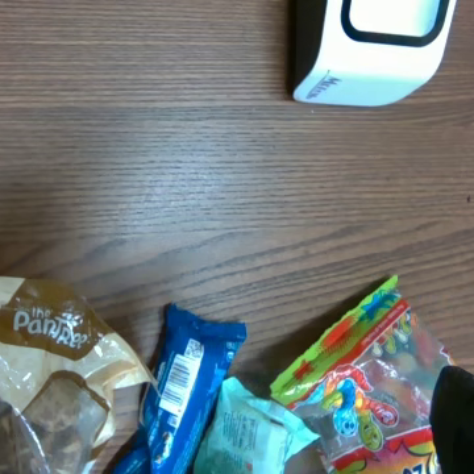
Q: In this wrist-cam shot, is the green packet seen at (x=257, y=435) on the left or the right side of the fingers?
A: Pretty sure it's right.
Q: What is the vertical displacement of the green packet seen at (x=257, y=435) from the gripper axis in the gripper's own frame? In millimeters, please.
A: Roughly 171 mm down.
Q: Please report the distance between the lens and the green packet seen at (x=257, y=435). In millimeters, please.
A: Somewhere near 285 mm.
